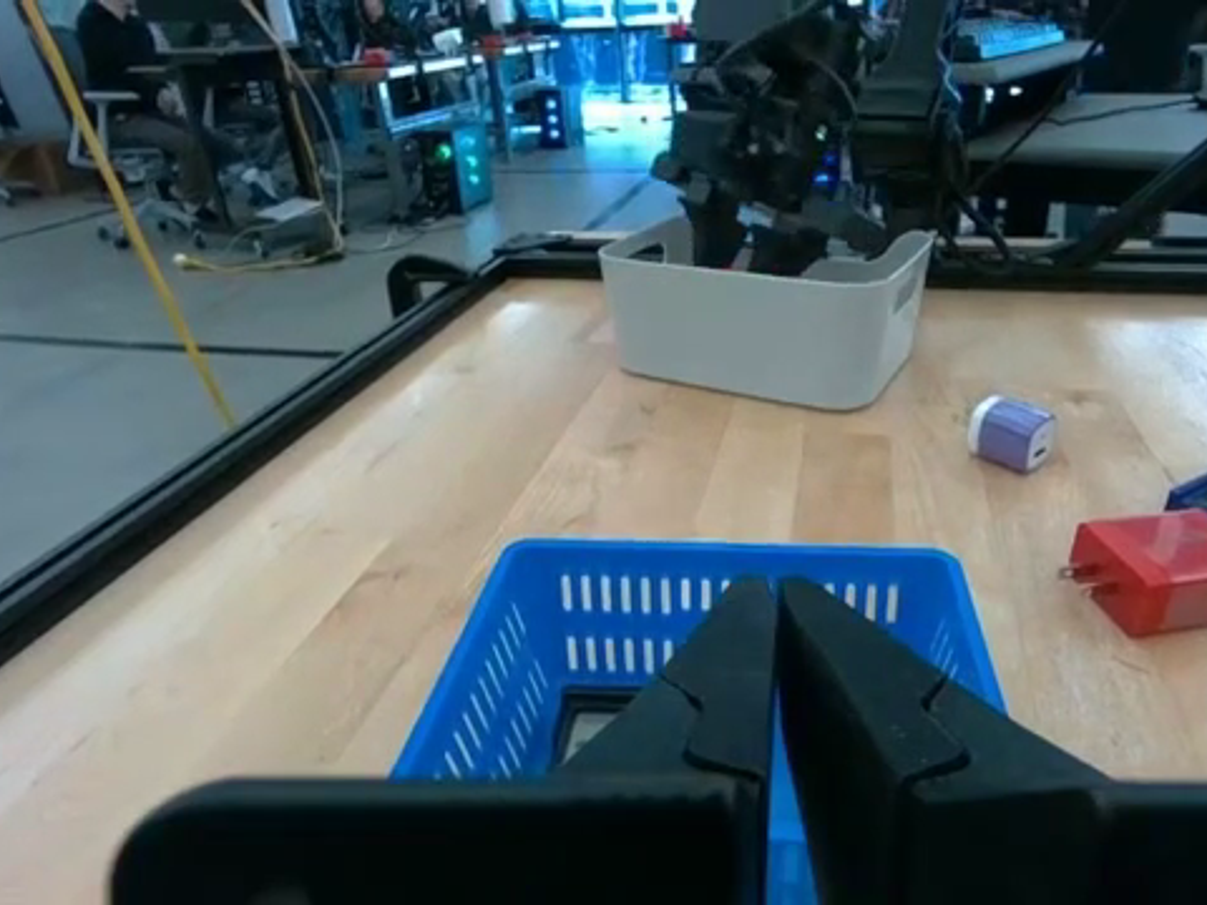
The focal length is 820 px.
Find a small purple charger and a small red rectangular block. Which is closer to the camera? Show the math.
Small purple charger: at (1007, 436), depth ≈ 42.4 cm
Small red rectangular block: at (1180, 576), depth ≈ 30.6 cm
Comparison: 30.6 < 42.4
Closer to the camera: small red rectangular block
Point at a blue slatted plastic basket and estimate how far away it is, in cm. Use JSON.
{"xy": [594, 604], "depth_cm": 28.6}
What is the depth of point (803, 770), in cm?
8.8
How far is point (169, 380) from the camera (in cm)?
266.4
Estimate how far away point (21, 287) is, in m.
3.654
